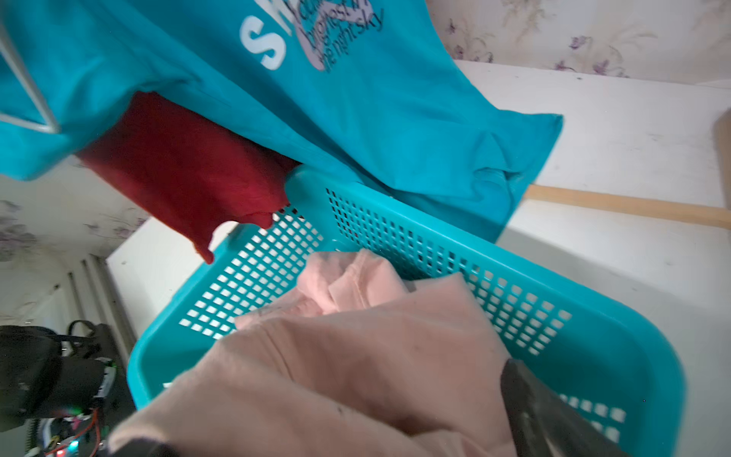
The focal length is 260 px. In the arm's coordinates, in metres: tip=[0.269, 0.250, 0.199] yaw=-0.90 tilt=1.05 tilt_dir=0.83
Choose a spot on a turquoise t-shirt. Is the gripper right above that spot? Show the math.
Turquoise t-shirt: at (333, 81)
Spot straight below the gripper: (422, 391)
Error right in the picture ≈ -0.045 m
Error up in the picture ≈ 0.240 m
Picture right, in the arm's axes = (cos(yaw), sin(yaw)) = (cos(-0.90), sin(-0.90)) = (0.622, -0.783)
Picture up, in the arm's axes = (-sin(yaw), cos(yaw)) = (0.783, 0.622)
Move = error right × picture right + error up × picture up = -0.045 × (0.622, -0.783) + 0.240 × (0.783, 0.622) = (0.160, 0.185) m
Goal = tip + move = (0.269, 0.250) + (0.160, 0.185) = (0.429, 0.435) m
Length of the move = √(0.160² + 0.185²) = 0.245 m
Lined up (within 0.02 m)? 0.245 ≥ 0.02, so no
